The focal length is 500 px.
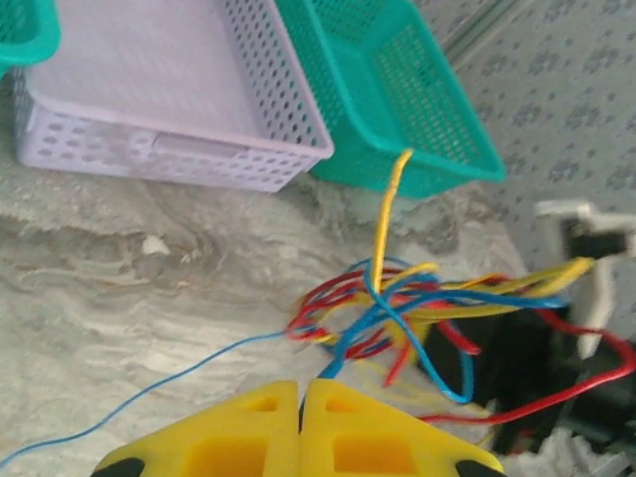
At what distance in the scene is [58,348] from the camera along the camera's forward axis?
30.2 centimetres

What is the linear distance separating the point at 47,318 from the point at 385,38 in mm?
640

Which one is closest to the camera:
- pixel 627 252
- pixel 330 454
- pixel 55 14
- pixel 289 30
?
pixel 330 454

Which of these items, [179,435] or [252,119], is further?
[252,119]

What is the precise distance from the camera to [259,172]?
0.446 meters

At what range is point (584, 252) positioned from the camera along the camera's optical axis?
0.245 meters

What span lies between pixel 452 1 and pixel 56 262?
2.526 ft

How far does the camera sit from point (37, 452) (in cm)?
26.9

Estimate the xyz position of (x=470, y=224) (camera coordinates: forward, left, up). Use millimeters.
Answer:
(723, -217, 21)

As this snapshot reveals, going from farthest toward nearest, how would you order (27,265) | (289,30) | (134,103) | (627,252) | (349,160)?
1. (289,30)
2. (349,160)
3. (134,103)
4. (27,265)
5. (627,252)

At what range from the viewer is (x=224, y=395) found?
0.358m

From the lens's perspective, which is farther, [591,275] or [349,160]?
[349,160]

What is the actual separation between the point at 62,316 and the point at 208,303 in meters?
0.108

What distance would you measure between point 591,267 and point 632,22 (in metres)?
0.668

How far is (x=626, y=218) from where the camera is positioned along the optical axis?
0.774ft

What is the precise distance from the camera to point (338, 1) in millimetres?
697

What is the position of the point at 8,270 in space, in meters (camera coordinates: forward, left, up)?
(0.305, 0.198, -0.020)

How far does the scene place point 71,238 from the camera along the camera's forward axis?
1.123 ft

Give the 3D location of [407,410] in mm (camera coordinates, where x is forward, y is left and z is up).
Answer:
(461, -80, -156)

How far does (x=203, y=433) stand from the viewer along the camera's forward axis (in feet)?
0.233

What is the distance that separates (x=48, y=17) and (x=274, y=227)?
254 millimetres

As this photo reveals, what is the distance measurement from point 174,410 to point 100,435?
4.9 cm

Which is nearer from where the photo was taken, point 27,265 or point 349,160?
point 27,265
